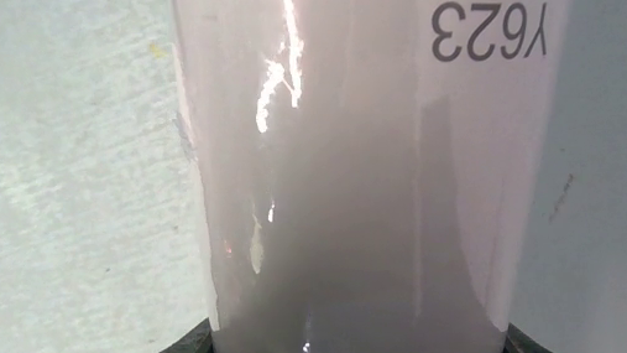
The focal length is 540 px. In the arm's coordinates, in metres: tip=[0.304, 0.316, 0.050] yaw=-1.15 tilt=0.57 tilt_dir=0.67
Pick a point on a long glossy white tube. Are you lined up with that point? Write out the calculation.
Long glossy white tube: pixel (369, 63)
Where the gripper would land: (358, 313)
Gap right in the picture ≈ 0.013 m
Gap up in the picture ≈ 0.066 m
Picture right, in the arm's axes = (cos(yaw), sin(yaw)) = (cos(-1.15), sin(-1.15)) = (0.408, -0.913)
Picture up, in the arm's axes = (-sin(yaw), cos(yaw)) = (0.913, 0.408)
Move = gap right × picture right + gap up × picture up = 0.013 × (0.408, -0.913) + 0.066 × (0.913, 0.408) = (0.066, 0.015) m
Target = tip + move = (0.304, 0.316) + (0.066, 0.015) = (0.370, 0.331) m
Distance to move = √(0.066² + 0.015²) = 0.068 m
Lined up (within 0.02 m)? 0.068 ≥ 0.02, so no
